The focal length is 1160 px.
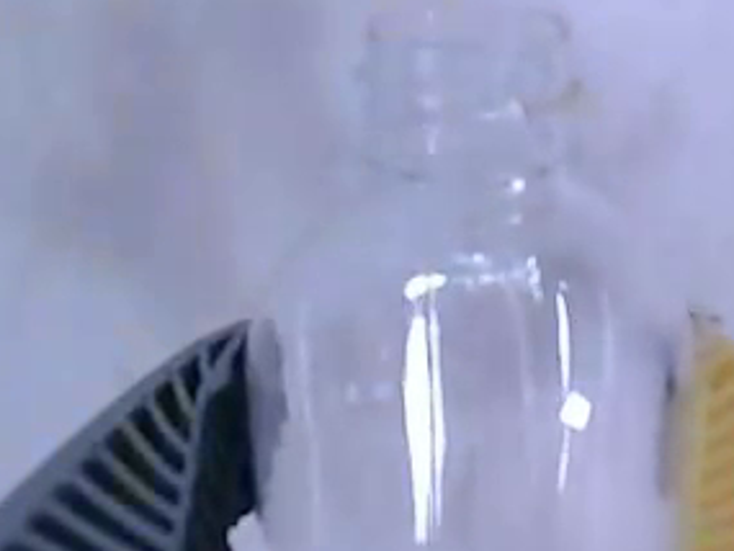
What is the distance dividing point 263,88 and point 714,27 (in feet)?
0.18

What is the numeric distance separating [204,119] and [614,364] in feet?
0.18

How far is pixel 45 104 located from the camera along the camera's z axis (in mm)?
132

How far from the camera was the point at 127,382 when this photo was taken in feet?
0.47

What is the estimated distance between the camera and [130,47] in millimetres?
131

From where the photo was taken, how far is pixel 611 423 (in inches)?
5.39

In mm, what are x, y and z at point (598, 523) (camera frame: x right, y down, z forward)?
(27, 29, 139)

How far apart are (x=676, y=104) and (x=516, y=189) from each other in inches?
0.91

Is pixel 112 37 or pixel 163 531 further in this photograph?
pixel 112 37

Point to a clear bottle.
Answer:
[467,405]

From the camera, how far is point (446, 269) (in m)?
0.13

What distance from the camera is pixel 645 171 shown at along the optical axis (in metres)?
0.14

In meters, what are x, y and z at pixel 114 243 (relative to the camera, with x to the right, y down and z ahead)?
(-0.029, -0.004, 0.137)

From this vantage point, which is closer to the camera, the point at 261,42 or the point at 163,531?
the point at 163,531

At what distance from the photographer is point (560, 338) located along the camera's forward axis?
133 mm

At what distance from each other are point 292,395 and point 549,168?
0.129ft

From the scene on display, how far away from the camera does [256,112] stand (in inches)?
5.29
